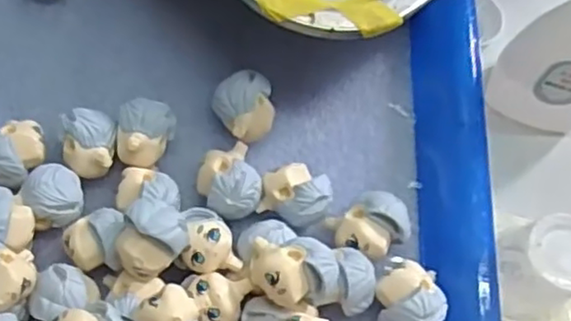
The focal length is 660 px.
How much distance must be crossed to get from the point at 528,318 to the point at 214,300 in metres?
0.12

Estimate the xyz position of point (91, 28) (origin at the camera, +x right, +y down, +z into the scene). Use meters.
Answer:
(-0.087, -0.060, 0.288)

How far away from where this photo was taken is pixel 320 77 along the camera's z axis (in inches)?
11.69

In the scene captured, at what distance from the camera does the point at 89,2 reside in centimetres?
29.1

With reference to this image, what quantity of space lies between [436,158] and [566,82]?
5.6 cm

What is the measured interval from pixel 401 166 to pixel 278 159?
0.167ft

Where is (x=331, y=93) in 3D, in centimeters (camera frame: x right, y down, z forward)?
(1.8, -2.9, 29.5)

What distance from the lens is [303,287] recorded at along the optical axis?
226 millimetres

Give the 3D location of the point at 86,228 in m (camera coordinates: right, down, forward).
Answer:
(-0.074, 0.025, 0.236)

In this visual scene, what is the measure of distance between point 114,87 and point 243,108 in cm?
6.0

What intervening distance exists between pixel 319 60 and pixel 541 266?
0.397ft

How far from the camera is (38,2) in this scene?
28.7 cm

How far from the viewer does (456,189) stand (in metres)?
0.27

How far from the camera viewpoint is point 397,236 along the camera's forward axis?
25.7 cm

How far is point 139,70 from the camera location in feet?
0.93

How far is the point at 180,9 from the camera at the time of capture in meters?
0.29

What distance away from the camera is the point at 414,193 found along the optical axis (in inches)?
11.25

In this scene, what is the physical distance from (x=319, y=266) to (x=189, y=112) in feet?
0.31
